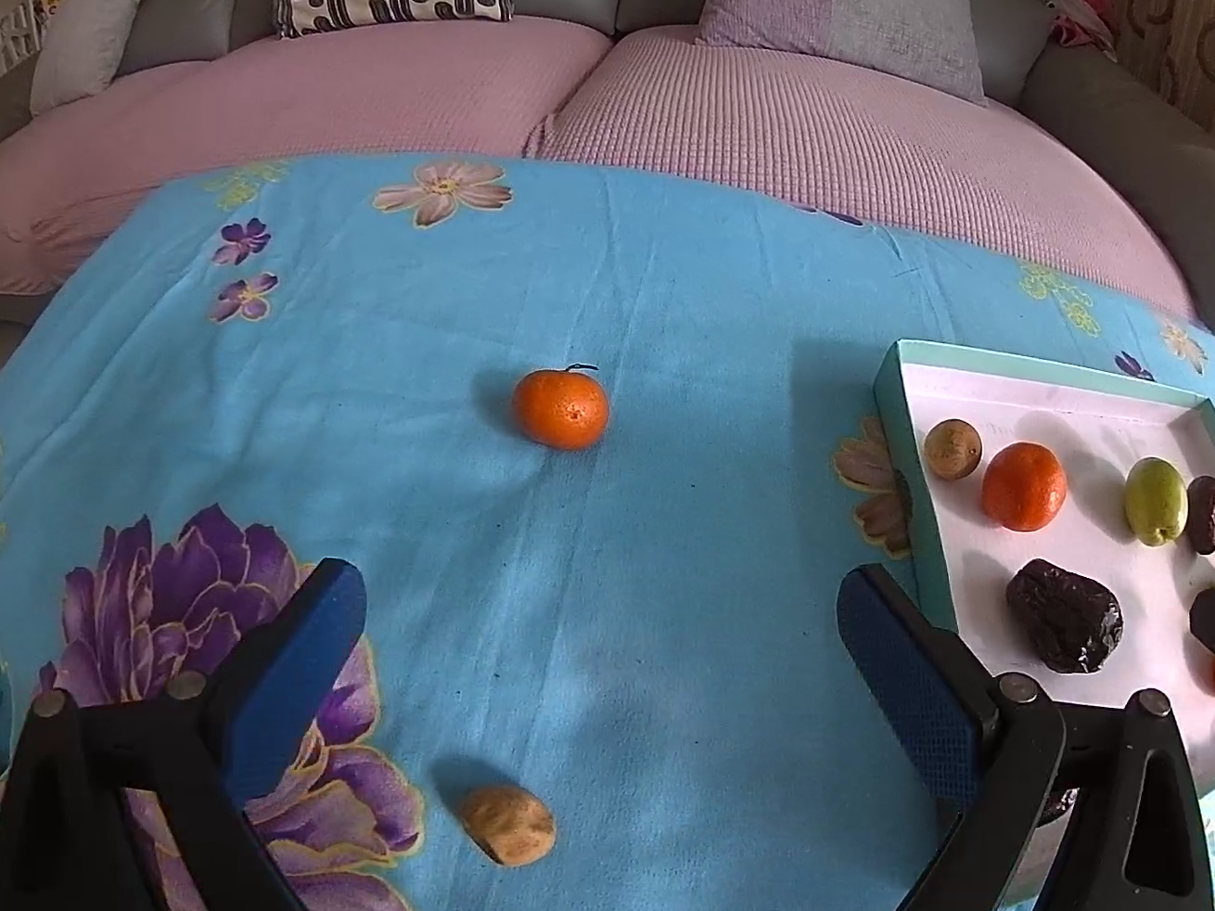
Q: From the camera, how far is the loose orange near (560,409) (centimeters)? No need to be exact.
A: 20 cm.
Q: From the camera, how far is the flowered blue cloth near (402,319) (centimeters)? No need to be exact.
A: 26 cm.
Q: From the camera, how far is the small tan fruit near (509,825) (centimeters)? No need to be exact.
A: 12 cm.
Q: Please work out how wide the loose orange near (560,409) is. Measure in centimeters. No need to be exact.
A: 4 cm.
